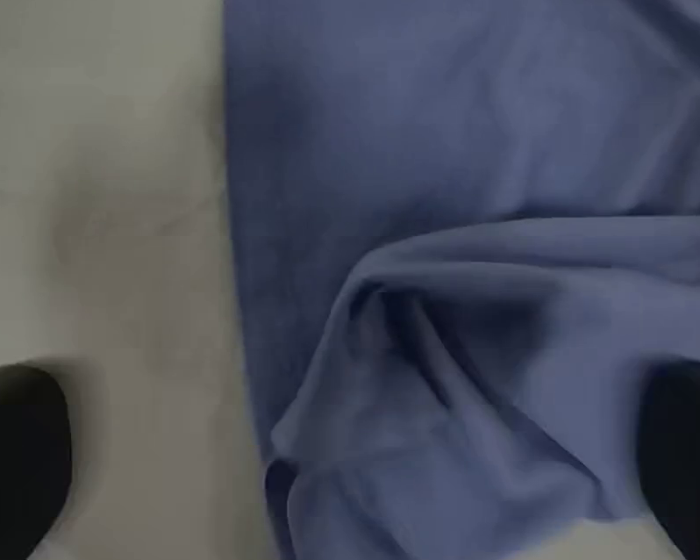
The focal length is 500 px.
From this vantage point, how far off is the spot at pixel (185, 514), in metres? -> About 0.161 metres
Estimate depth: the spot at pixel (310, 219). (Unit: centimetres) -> About 18.3 centimetres
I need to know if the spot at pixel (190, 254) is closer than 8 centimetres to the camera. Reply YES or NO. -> NO
